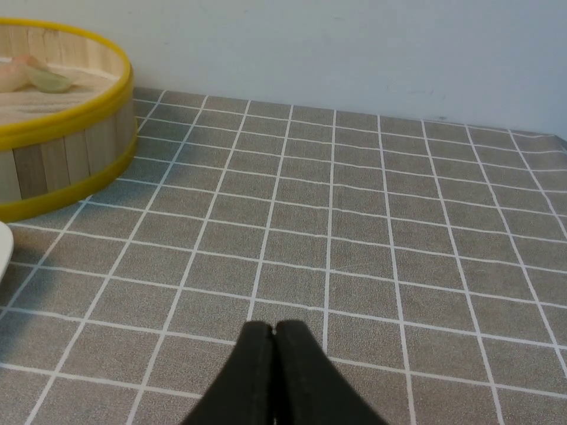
- what is distance of the spot at (488, 376) to the camera
A) 23.2 inches
B) 12.3 inches
- B
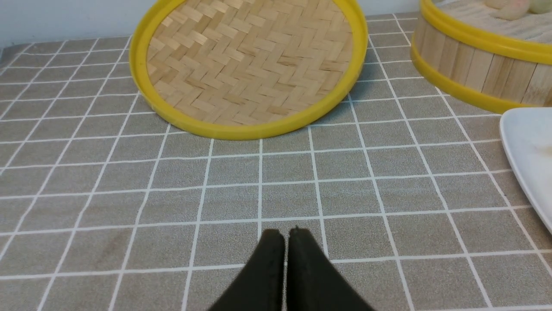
- what is distance of the spot at (134, 98) to the camera
A) 8.0 inches
B) 17.4 inches
- B
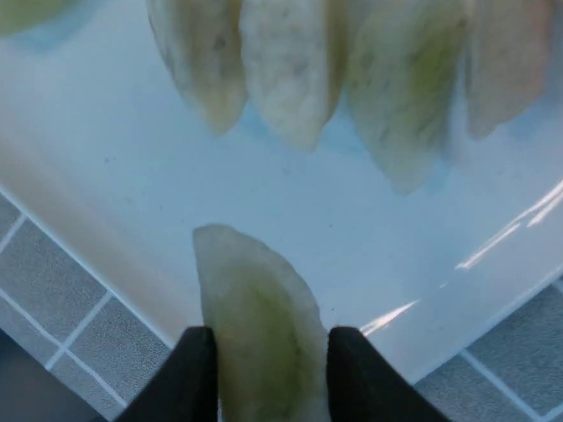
- what is distance of the spot at (25, 96) to the camera
A) 3.9 inches
B) 5.8 inches
C) 8.7 inches
D) 13.0 inches
- C
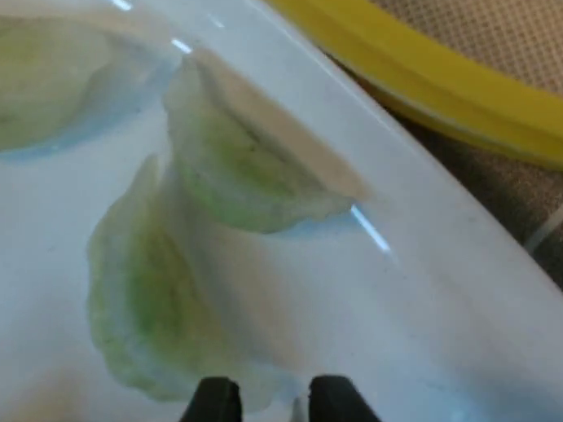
- what is distance of the spot at (269, 172) to the camera
A) 2.8 inches
B) 1.8 inches
C) 4.3 inches
D) 6.6 inches
- D
